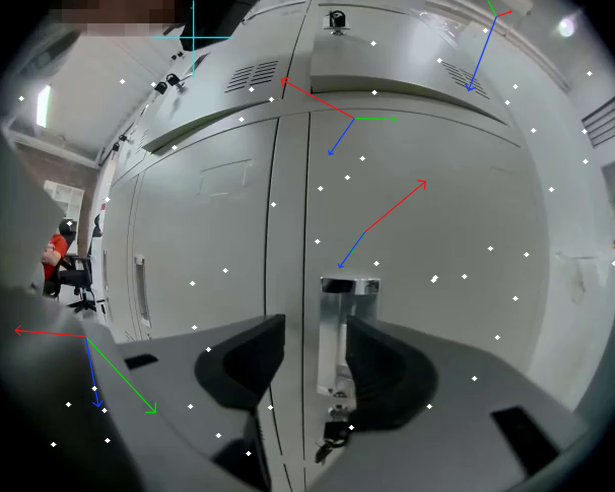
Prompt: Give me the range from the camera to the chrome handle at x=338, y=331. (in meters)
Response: 0.101m

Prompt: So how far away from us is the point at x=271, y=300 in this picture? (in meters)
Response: 0.113m

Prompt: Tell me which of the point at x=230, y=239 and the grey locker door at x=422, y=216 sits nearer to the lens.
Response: the grey locker door at x=422, y=216

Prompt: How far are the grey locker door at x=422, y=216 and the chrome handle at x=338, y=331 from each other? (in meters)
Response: 0.103m

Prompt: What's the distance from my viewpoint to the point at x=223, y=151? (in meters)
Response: 0.133m

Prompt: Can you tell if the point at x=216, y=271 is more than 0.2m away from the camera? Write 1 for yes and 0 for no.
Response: 0

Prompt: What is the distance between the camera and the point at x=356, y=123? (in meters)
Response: 0.106m

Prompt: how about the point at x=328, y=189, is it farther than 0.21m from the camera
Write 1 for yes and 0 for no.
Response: 0

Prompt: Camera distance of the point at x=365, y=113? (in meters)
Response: 0.104m

